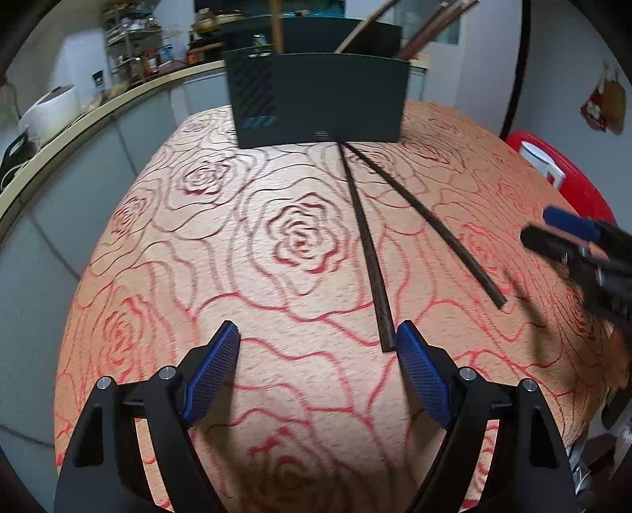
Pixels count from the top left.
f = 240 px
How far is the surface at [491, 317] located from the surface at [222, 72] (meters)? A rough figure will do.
1.18 meters
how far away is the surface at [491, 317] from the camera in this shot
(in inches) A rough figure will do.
5 inches
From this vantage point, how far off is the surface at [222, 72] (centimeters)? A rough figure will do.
75 centimeters
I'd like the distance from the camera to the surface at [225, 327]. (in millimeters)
108 millimeters
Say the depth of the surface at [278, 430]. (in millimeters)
90 millimeters
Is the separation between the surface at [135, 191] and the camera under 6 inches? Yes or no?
no
